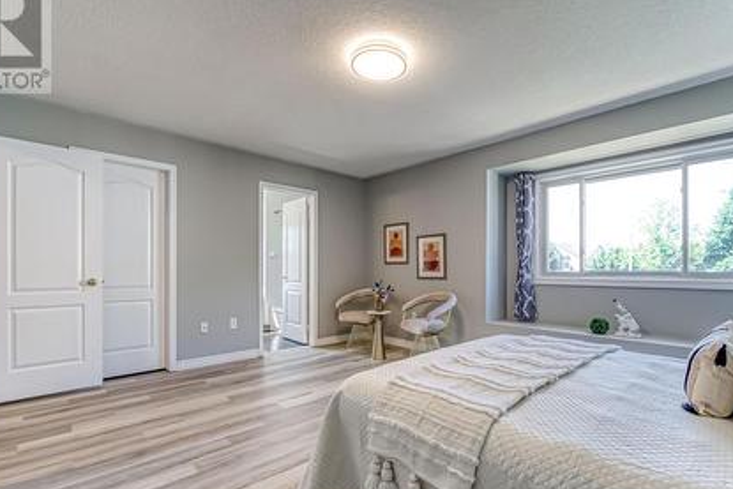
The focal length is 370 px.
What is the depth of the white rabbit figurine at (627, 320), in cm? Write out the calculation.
Edge pixels: (618, 299), (620, 336)
Physical size ≈ 35.7 cm
Size in the image = sqrt((620 - 618)^2 + (336 - 299)^2) = 37 px
Depth = focal length * physical size / size in the image = 370 * 35.7 / 37 = 357.0 cm
